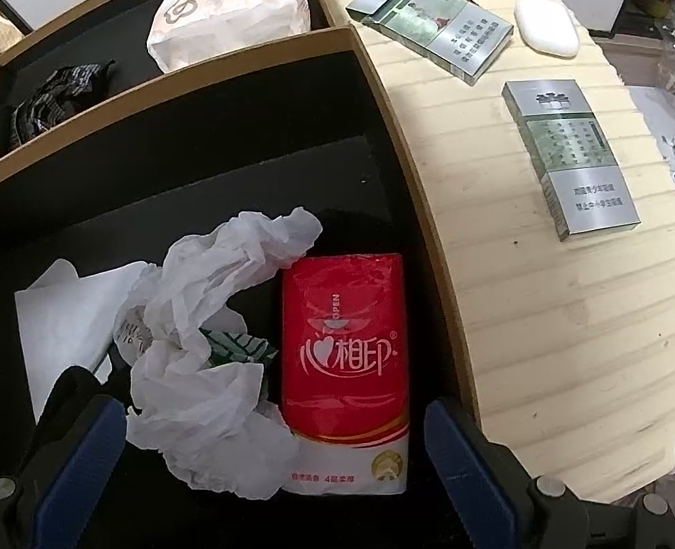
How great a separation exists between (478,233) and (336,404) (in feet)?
0.357

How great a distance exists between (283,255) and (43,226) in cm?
17.3

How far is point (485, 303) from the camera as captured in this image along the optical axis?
0.187 metres

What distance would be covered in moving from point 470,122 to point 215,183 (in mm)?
144

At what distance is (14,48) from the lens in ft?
0.858

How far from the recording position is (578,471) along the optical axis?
161 mm

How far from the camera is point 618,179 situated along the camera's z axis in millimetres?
185

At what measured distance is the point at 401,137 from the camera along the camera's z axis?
4.99 inches

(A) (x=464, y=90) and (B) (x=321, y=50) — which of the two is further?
(A) (x=464, y=90)

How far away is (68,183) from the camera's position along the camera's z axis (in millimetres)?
180

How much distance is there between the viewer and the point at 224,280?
0.129 meters

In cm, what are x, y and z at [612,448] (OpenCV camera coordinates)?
(14.2, 8.3, 16.2)

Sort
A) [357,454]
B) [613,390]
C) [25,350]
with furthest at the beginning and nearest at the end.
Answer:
[25,350], [613,390], [357,454]

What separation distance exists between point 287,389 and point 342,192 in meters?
0.101

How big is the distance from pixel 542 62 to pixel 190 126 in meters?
0.217

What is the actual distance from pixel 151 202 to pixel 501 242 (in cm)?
18.7

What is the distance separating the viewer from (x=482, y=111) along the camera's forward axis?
21.4cm

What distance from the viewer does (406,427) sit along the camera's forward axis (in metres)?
0.146

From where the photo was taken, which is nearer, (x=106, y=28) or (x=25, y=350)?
(x=25, y=350)

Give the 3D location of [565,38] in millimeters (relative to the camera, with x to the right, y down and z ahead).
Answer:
(154, -151, 209)

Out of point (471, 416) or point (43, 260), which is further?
point (43, 260)

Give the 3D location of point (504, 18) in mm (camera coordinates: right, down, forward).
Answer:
(123, -177, 234)

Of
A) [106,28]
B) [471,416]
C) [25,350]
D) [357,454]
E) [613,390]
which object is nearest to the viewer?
[471,416]
